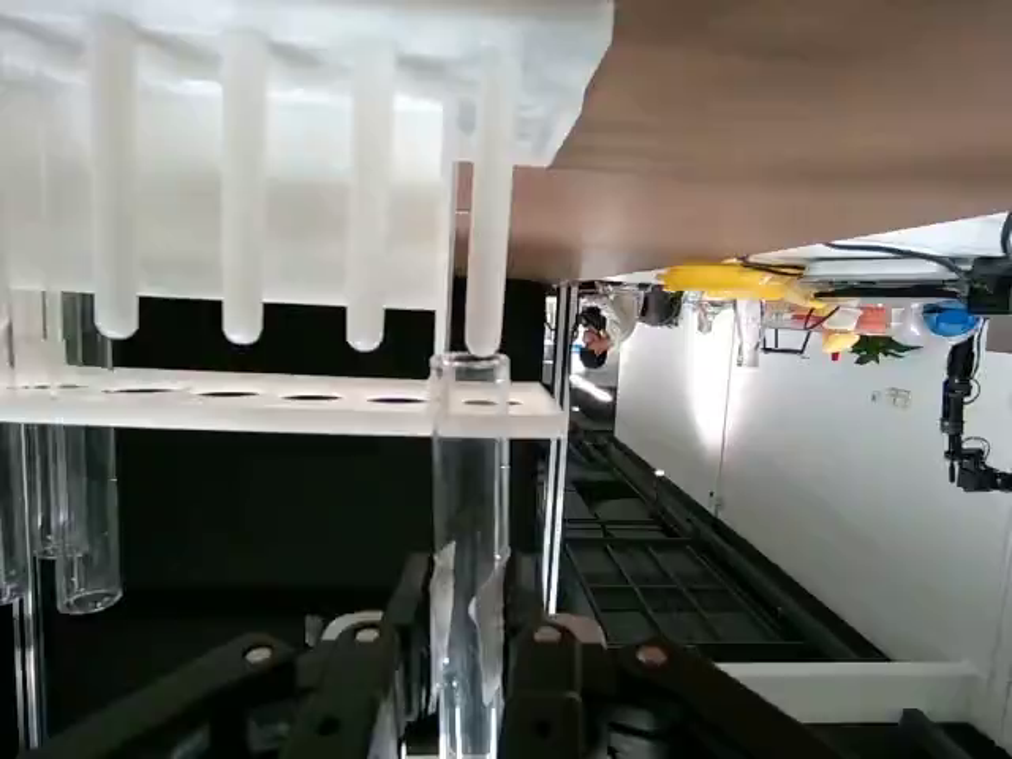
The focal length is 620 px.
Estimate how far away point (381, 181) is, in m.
0.140
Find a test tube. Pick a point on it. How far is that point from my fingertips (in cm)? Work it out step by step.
Where the fingertips would meet: pixel (476, 587), depth ≈ 15.6 cm
Test tube: pixel (468, 386), depth ≈ 13.5 cm
Forward = object depth − fingertip depth = 13.5 − 15.6 = -2.1 cm
Right of the fingertips ≈ -0.1 cm
Down from the fingertips ≈ -5.1 cm
Total distance = √(forward² + right² + down²) = √((-2.1)² + (-0.1)² + (-5.1)²) = 5.5 cm
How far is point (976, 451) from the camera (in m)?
1.169
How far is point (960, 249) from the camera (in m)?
0.507
